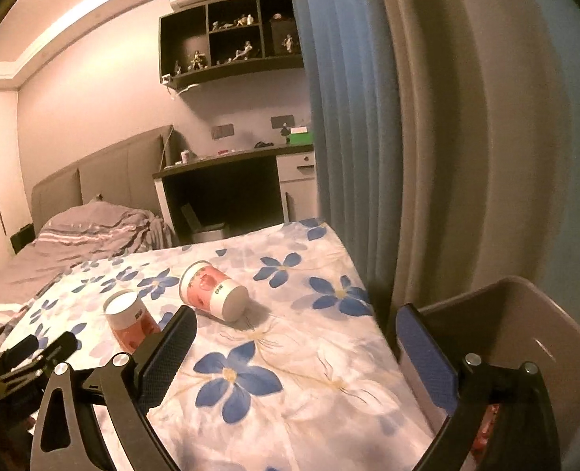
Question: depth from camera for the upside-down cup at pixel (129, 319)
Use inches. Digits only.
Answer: 8.7

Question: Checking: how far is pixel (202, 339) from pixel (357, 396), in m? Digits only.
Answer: 0.199

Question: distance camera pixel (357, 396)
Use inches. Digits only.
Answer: 7.2

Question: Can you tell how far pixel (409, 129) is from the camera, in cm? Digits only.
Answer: 35.3

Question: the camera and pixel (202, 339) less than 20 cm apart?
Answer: no

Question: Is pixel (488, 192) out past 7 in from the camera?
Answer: yes

